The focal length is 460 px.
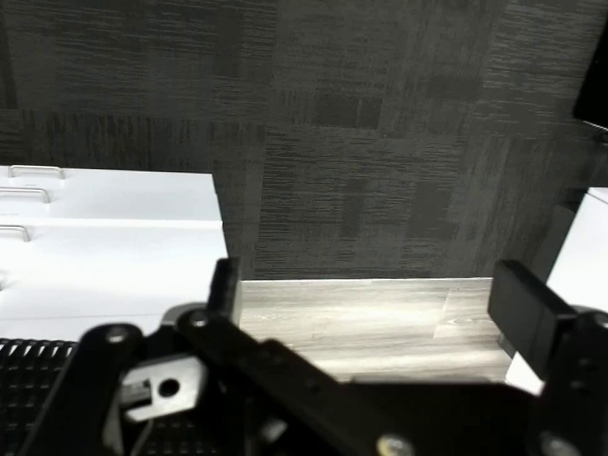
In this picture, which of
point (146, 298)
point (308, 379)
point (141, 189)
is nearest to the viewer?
point (308, 379)

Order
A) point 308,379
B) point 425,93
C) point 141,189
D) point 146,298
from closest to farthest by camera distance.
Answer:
point 308,379 → point 146,298 → point 141,189 → point 425,93

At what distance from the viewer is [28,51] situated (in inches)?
38.26

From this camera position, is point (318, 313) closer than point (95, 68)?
No

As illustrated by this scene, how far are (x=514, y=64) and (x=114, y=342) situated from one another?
1405 mm

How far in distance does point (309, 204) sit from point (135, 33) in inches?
24.37

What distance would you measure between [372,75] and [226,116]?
0.386m

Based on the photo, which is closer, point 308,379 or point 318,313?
point 308,379

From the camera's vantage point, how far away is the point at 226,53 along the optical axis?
1.079 metres

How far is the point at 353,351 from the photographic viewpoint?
1.634 metres

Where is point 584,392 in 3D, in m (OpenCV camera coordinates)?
(0.051, 0.030, 0.088)

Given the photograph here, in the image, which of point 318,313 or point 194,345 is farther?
point 318,313

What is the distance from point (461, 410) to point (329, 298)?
142.9 cm

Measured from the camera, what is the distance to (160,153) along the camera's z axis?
1149 mm

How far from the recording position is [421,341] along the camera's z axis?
1.697 meters

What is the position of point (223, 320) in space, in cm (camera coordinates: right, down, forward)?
(-2.0, 2.3, 11.5)

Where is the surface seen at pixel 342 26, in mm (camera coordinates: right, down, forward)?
(92, -481, 1120)

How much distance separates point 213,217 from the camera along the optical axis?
2.894ft

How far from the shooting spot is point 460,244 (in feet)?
5.057

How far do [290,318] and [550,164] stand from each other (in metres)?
0.940

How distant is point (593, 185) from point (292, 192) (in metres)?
1.001

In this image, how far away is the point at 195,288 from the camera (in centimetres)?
67.0

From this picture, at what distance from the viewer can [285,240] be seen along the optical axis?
136.7cm
